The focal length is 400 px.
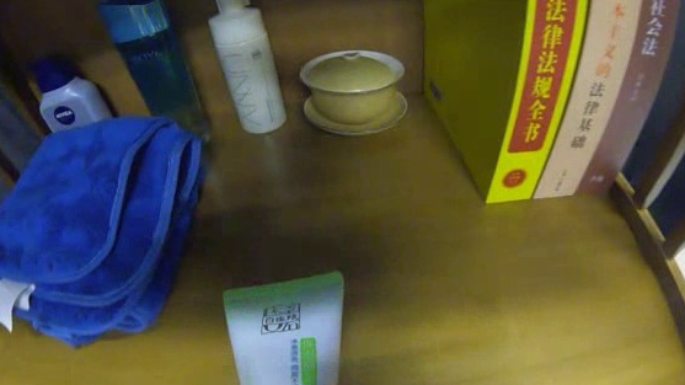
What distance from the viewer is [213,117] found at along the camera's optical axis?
15.12 inches

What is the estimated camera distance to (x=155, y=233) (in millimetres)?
215

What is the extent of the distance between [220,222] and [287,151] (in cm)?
9.6

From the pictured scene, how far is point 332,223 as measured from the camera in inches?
10.85

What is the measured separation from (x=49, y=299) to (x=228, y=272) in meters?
0.119

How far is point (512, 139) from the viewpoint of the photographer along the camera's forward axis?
23.8cm

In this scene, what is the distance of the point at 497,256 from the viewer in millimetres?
246

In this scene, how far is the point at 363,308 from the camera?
0.225 metres

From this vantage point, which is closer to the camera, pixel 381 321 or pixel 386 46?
pixel 381 321

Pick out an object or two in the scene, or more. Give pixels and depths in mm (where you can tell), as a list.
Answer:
- tube [288, 338]
- lidded cup [352, 90]: 294 mm
- towel [91, 228]: 201 mm

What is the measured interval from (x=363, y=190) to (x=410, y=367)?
0.497 feet

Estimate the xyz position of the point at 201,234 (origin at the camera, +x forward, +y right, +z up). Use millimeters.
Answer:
(275, -101, -33)

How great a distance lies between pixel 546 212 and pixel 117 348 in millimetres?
315

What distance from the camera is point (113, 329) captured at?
21.5 cm

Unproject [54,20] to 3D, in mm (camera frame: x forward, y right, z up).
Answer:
(264, -248, 194)

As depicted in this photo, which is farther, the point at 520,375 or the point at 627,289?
the point at 627,289

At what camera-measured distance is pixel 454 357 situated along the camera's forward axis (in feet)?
0.647
